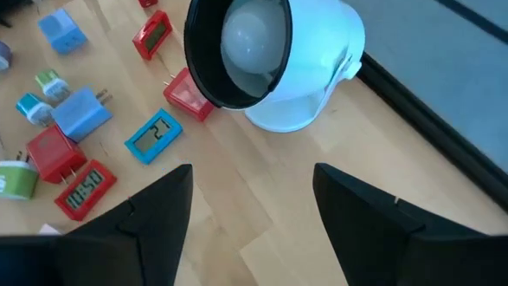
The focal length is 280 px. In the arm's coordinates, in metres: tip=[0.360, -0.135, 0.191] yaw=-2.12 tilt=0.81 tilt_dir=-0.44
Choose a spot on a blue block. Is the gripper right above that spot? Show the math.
Blue block: at (62, 33)
Where the gripper would land: (262, 231)
Gap right in the image: about -0.273 m
Gap up in the image: about 0.267 m
Image right, in the arm's axes = (cos(yaw), sin(yaw)) = (cos(-2.12), sin(-2.12)) = (-0.522, -0.853)
Image up, in the arm's axes = (-sin(yaw), cos(yaw)) = (0.853, -0.522)
Move = gap right * image right + gap up * image up = -0.273 * (-0.522, -0.853) + 0.267 * (0.853, -0.522) = (0.370, 0.093) m
Goal = tip + move = (0.360, -0.135) + (0.370, 0.093) = (0.730, -0.042) m
Distance to move = sqrt(0.370^2 + 0.093^2) = 0.382 m
Lined up (within 0.02 m)? 0.382 >= 0.02, so no
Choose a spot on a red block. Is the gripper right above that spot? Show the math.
Red block: at (56, 155)
Where the gripper would land: (262, 231)
Gap right in the image: about -0.235 m
Gap up in the image: about 0.081 m
Image right, in the arm's axes = (cos(yaw), sin(yaw)) = (cos(-2.12), sin(-2.12)) = (-0.522, -0.853)
Image up, in the arm's axes = (-sin(yaw), cos(yaw)) = (0.853, -0.522)
Move = gap right * image right + gap up * image up = -0.235 * (-0.522, -0.853) + 0.081 * (0.853, -0.522) = (0.192, 0.158) m
Goal = tip + move = (0.360, -0.135) + (0.192, 0.158) = (0.552, 0.023) m
Distance to move = sqrt(0.192^2 + 0.158^2) = 0.249 m
Lined up (within 0.02 m)? 0.249 >= 0.02, so no
